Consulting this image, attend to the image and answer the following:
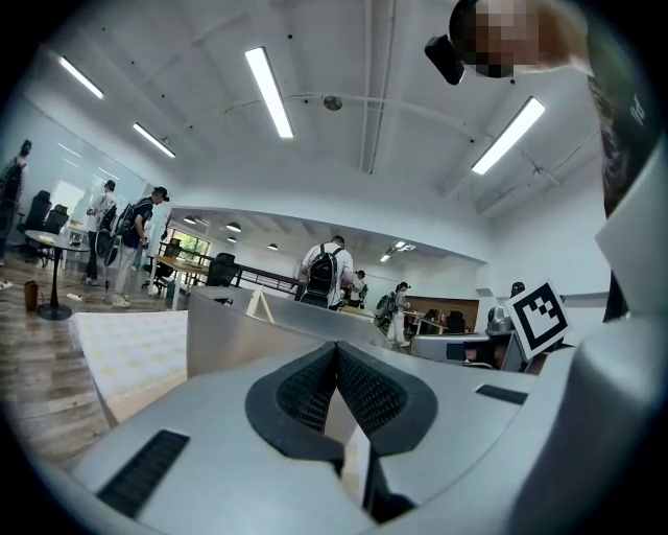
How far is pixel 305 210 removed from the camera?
3290 mm

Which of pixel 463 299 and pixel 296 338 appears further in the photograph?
pixel 463 299

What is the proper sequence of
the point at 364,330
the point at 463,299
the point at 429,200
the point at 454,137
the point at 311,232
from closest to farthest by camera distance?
the point at 364,330, the point at 454,137, the point at 429,200, the point at 463,299, the point at 311,232

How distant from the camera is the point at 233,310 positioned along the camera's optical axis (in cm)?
20.1

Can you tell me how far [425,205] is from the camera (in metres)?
3.098

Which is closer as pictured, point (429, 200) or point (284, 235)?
point (429, 200)

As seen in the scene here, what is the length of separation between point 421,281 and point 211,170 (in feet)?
26.176

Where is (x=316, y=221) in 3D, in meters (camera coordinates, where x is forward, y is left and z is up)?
(3.260, 0.387, 0.967)

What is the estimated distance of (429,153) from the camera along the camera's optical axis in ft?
7.845

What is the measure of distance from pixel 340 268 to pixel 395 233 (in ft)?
6.031

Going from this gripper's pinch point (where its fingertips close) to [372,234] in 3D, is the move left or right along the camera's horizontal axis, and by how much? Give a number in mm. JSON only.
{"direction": "right", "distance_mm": 776}

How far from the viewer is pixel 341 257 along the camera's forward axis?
1.862 m

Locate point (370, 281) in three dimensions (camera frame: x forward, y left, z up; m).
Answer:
(5.523, -1.238, -0.531)

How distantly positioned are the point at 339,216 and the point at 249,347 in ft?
10.620

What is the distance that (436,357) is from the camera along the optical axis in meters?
0.166

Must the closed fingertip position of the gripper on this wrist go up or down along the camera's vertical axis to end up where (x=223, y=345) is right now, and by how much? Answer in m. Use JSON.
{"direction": "down", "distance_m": 0.069}

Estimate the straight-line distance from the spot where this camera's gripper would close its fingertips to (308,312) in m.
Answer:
0.386

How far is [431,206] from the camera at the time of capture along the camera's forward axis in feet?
10.126

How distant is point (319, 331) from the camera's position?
1.506 ft

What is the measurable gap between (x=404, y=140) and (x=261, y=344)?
3.508 metres

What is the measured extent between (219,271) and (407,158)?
161.99 inches

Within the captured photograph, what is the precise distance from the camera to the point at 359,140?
2655mm

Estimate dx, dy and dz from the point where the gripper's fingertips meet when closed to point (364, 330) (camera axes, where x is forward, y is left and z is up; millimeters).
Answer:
(322, -77, -131)

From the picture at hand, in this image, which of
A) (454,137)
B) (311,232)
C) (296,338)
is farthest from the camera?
(311,232)

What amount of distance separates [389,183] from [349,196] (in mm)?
990

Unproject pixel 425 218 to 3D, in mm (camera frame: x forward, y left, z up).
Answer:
(3070, -1943, 1031)

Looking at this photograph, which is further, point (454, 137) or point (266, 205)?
point (266, 205)
